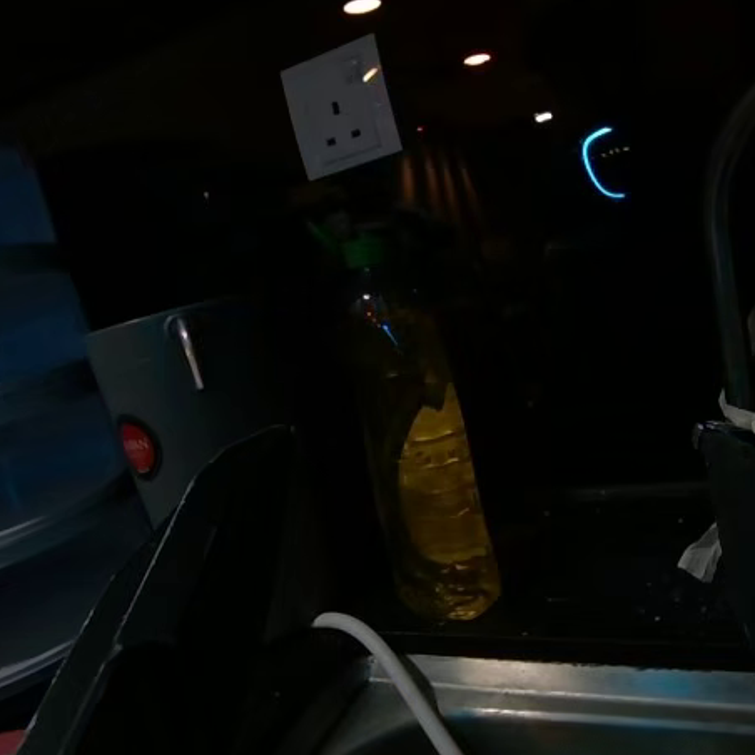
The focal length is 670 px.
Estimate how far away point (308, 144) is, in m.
0.49
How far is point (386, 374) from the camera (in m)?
0.44
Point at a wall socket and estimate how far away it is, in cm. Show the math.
Location: (334, 92)
Opposite edges: (325, 51), (356, 164)
Size in the image = √((356 - 325)² + (164 - 51)²) = 117 px
True size ≈ 8.1 cm
Distance from the camera = focal length · true size / size in the image = 670 · 8.1 / 117 = 46.4 cm
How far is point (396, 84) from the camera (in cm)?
46.2
